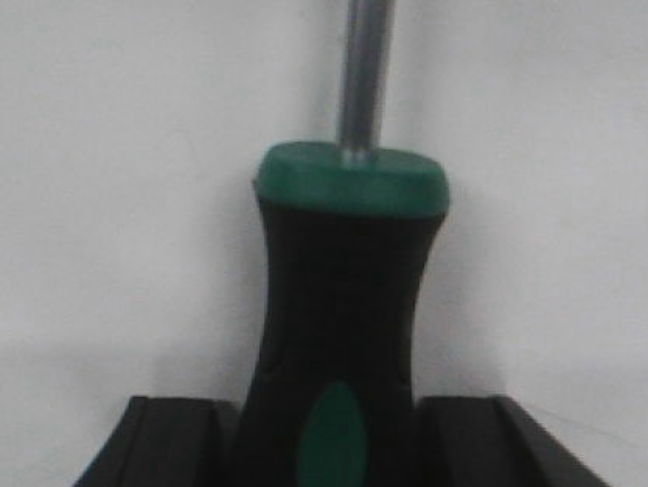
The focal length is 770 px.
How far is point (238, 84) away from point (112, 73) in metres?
0.018

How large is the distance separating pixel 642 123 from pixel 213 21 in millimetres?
65

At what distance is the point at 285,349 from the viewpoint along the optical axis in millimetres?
98

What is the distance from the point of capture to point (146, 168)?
114 millimetres

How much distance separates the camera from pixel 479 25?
4.34 inches

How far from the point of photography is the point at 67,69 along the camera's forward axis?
110 millimetres

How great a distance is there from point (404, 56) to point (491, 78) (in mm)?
13

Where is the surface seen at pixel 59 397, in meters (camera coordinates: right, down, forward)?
(-0.042, 0.024, 0.122)

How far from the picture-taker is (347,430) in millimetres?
97

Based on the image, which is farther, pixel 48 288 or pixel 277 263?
pixel 48 288

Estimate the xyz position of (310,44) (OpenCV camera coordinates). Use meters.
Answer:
(-0.002, -0.028, 0.109)

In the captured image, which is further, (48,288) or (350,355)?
(48,288)

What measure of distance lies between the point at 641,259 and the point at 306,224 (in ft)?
0.187

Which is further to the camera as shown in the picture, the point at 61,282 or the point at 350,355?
the point at 61,282

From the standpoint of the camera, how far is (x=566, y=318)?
4.79 inches

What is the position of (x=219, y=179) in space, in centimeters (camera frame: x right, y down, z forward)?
(-1.5, -0.9, 11.4)

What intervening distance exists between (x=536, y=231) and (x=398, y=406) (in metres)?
0.038

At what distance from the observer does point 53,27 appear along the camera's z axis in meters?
0.109

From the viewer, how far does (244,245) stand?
0.116 metres

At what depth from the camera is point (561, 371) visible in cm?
12.3
